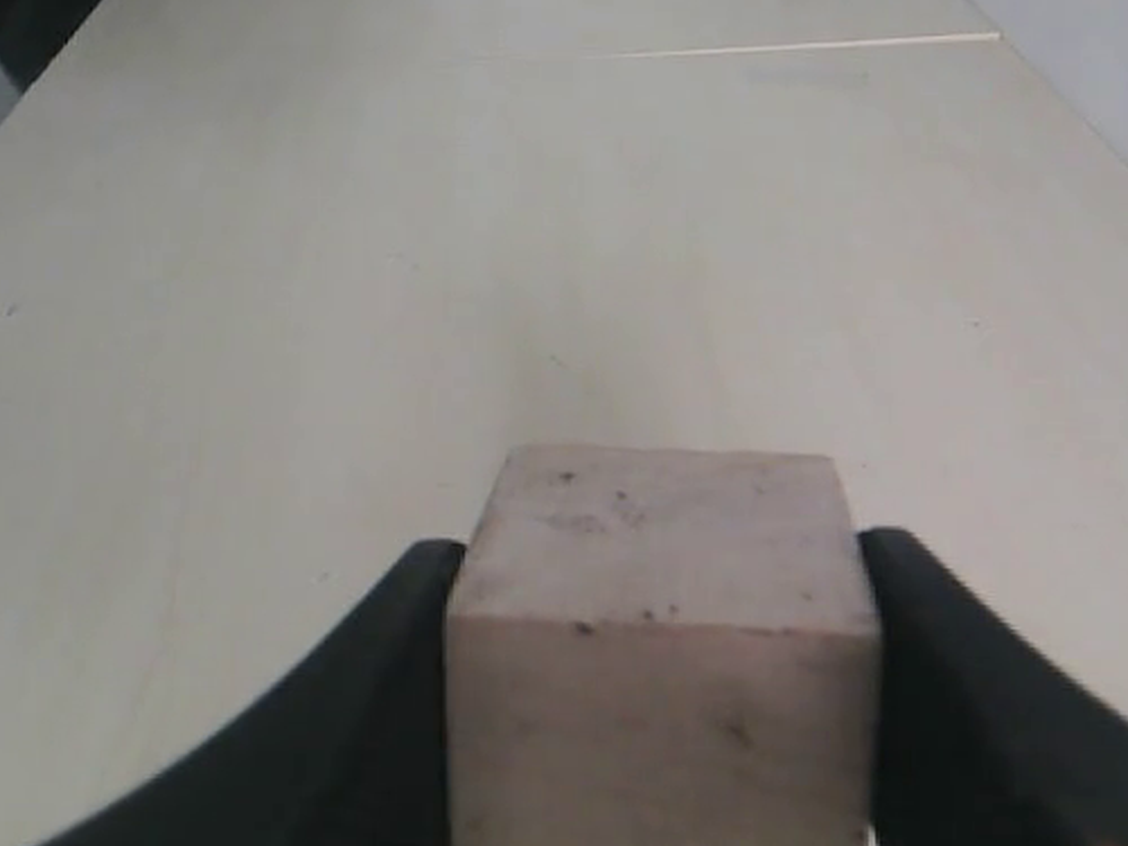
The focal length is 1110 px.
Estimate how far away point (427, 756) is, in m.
0.096
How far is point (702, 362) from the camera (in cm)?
52.3
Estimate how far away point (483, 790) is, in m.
0.072
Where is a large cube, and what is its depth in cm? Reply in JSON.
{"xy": [666, 635], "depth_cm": 9.7}
